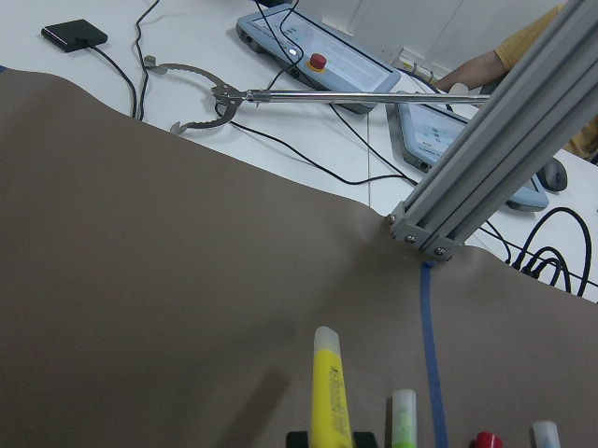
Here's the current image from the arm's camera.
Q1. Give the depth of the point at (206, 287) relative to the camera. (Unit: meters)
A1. I'd estimate 0.297 m.

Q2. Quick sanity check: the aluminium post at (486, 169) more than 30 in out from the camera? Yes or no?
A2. No

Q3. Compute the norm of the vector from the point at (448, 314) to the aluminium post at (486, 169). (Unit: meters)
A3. About 0.126 m.

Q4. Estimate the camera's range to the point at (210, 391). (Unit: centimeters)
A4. Estimated at 25.1 cm.

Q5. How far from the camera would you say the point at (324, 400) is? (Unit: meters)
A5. The depth is 0.165 m.

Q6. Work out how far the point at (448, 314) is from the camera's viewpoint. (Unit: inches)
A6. Estimated at 14.8 in.

